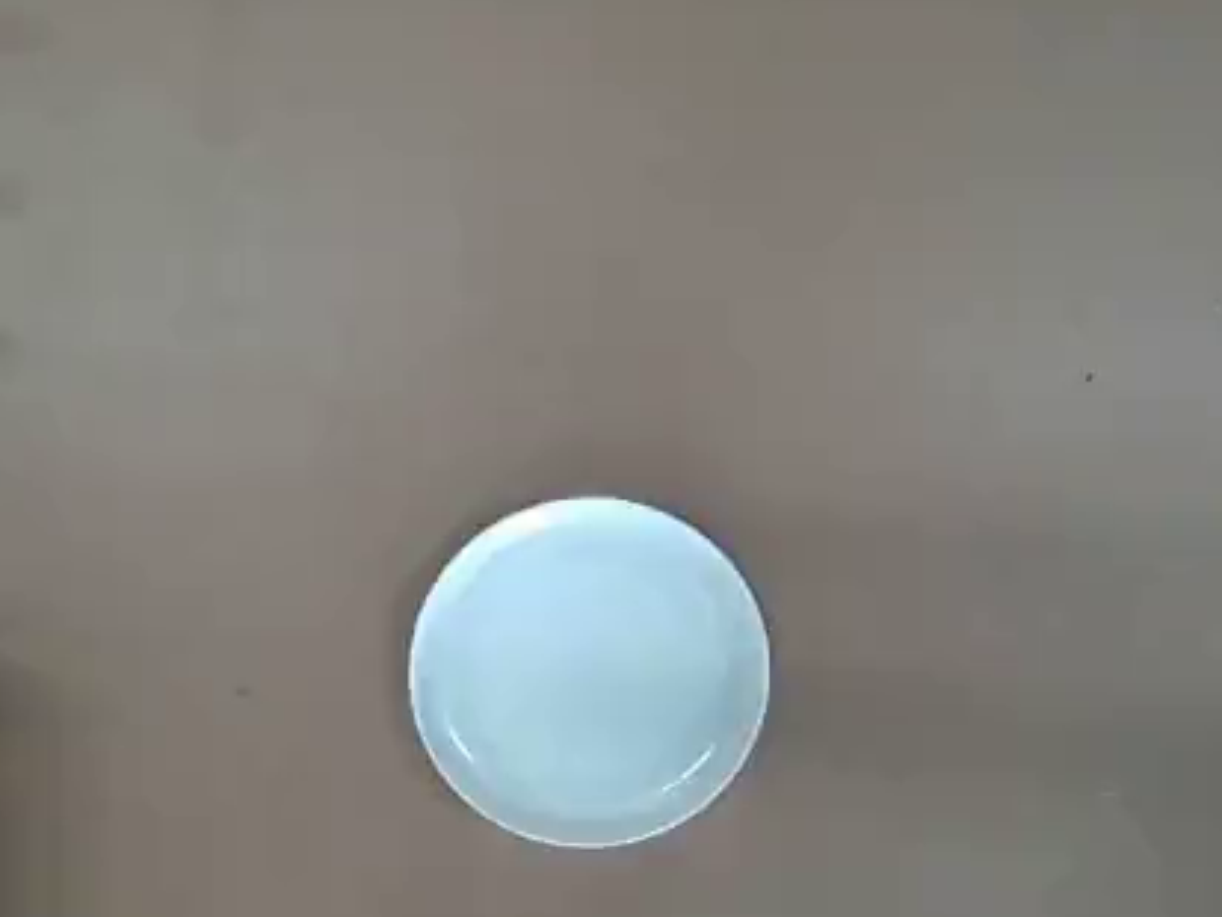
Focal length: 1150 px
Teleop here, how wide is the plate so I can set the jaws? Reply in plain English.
It's about 184 millimeters across.
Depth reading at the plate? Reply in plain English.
Around 595 millimeters.
